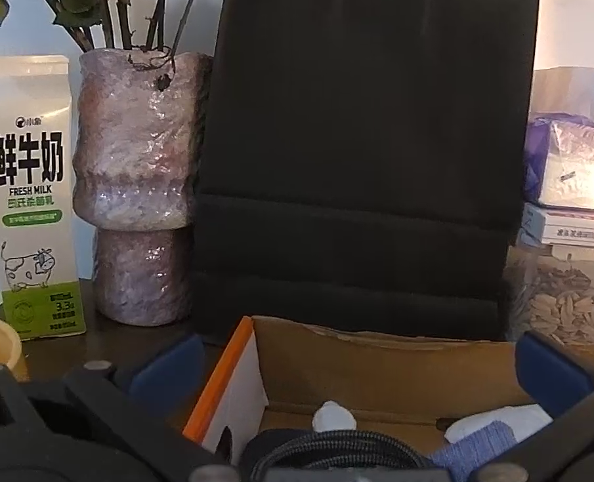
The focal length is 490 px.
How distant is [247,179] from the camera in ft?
1.27

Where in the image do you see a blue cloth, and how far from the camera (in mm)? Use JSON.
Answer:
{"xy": [475, 442], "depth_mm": 209}

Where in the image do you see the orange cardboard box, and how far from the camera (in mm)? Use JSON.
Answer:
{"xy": [226, 383], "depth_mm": 246}

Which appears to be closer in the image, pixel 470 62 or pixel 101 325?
pixel 470 62

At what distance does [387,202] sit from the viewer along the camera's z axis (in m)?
0.38

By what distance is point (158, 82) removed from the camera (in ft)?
1.18

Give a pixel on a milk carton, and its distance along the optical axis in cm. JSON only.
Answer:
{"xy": [32, 197], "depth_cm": 35.0}

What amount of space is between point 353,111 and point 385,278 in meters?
0.14

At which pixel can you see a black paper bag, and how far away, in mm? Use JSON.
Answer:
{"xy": [363, 151], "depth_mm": 371}

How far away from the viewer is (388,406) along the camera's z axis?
318 mm

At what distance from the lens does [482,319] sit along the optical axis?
1.283 ft

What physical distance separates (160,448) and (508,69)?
35.8 cm

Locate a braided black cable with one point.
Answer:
[337, 449]

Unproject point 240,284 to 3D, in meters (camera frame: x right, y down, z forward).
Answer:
(-0.047, 0.037, 0.407)

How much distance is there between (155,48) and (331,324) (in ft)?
0.89

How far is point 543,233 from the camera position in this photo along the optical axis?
326 millimetres

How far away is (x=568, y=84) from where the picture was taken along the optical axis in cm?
36.4

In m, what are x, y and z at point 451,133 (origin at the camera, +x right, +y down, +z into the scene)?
(0.117, -0.082, 0.355)

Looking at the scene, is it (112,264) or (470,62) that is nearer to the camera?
(470,62)

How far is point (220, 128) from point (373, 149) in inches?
4.81

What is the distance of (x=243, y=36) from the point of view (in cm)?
35.9

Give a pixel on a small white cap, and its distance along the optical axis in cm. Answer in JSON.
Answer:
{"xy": [334, 416], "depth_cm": 29.9}

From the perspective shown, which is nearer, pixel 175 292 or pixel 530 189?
pixel 530 189
